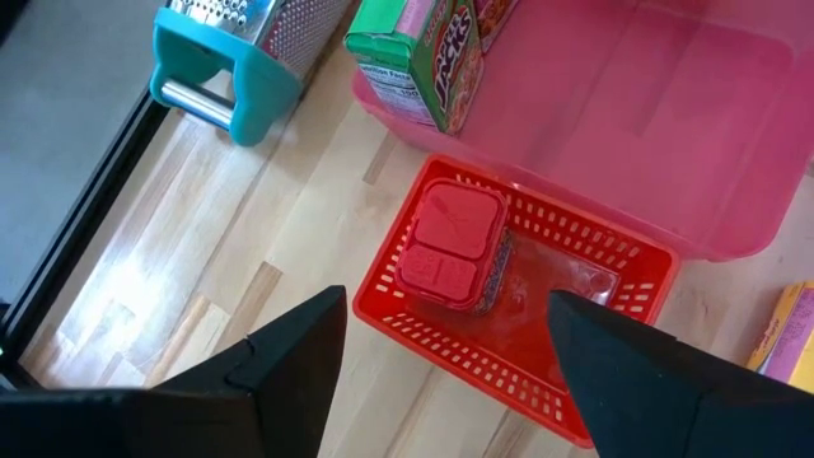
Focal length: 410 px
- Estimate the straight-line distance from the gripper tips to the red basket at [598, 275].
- 19.5 cm
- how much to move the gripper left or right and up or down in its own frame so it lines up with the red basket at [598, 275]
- Right: 11.2 cm, down: 6.2 cm
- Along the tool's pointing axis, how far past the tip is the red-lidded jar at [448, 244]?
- 10.4 cm
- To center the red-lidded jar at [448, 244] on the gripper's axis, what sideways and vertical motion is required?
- Right: 0.9 cm, down: 2.4 cm
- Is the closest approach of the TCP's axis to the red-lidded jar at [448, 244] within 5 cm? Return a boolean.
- True
